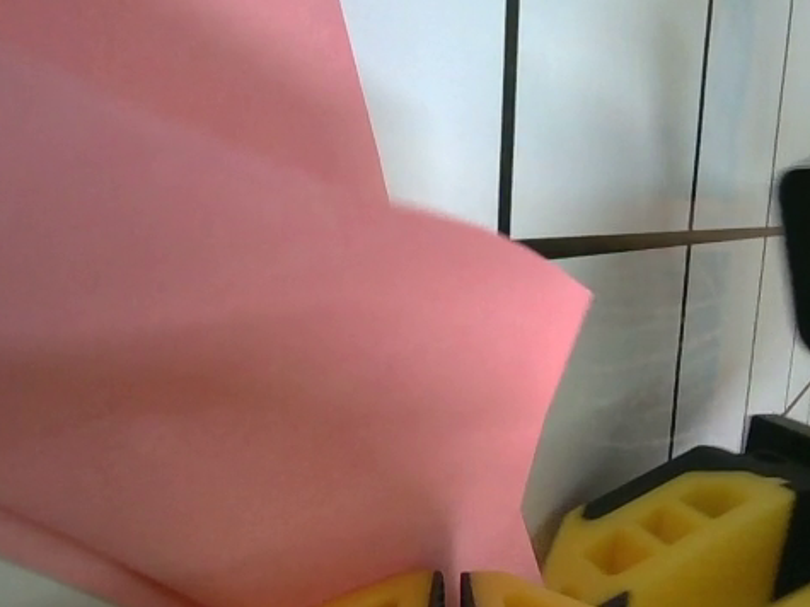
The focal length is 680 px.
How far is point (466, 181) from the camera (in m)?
0.10
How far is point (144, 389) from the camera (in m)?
0.06
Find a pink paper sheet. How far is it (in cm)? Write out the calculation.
Pixel: (249, 384)
Endpoints: (98, 591), (276, 153)
Size in pixels = √((276 − 98)² + (591 − 153)²) = 473 px
Actual size ≈ 4.6 cm
Depth = focal length × actual size ÷ size in pixels = 680 × 4.6 ÷ 473 = 6.6 cm
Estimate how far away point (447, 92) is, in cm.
9.3
